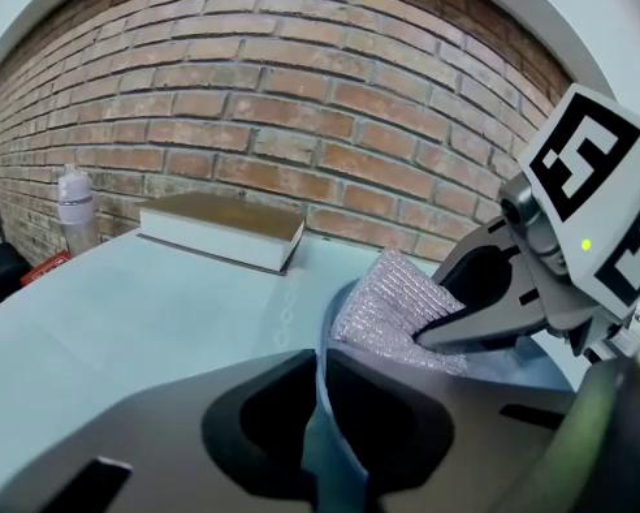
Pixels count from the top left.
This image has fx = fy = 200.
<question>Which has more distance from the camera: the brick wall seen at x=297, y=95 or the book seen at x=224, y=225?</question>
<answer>the brick wall</answer>
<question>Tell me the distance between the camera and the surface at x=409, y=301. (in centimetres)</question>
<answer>14.3 centimetres</answer>
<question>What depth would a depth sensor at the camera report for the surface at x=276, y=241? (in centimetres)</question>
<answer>21.2 centimetres</answer>
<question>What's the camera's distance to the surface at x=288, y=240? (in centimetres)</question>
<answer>21.3 centimetres</answer>
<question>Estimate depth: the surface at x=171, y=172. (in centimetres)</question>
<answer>32.7 centimetres</answer>
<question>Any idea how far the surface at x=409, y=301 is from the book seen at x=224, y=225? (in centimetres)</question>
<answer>20.3 centimetres</answer>
